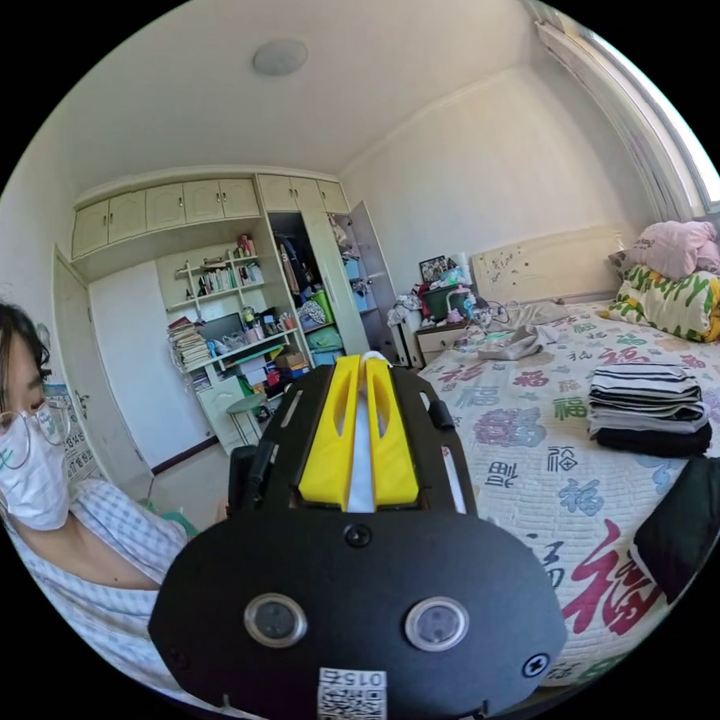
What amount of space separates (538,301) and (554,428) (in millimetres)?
1599

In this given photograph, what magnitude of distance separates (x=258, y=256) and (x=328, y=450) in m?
2.493

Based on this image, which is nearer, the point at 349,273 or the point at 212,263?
the point at 212,263

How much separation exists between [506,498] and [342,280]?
2.355 m

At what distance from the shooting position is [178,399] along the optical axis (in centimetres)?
159.9

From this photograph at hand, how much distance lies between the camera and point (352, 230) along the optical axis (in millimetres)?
2496

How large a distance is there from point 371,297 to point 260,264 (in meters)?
1.323

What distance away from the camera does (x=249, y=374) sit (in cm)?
190.1

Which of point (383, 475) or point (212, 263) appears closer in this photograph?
point (383, 475)

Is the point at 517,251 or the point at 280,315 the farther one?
the point at 280,315

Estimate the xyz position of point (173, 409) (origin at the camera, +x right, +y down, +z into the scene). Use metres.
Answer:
(-1.679, 0.441, 1.565)

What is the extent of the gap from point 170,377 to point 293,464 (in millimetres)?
2236

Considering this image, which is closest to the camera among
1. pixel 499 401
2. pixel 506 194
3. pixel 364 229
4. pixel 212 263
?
pixel 499 401

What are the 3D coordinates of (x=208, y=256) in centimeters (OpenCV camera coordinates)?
(-147.8, -100.5, 175.3)

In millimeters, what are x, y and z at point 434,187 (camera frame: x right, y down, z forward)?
(706, -1642, 1694)

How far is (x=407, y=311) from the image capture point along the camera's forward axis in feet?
6.364

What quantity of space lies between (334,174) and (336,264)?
4.318ft

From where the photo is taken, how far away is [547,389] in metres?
0.494

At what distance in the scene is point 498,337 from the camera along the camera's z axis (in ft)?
3.659

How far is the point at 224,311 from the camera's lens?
1.903 meters

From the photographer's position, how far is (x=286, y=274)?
6.452ft

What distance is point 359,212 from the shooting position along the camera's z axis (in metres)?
2.330

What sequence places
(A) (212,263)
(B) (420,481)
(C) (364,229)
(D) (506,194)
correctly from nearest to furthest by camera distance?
(B) (420,481) → (D) (506,194) → (A) (212,263) → (C) (364,229)
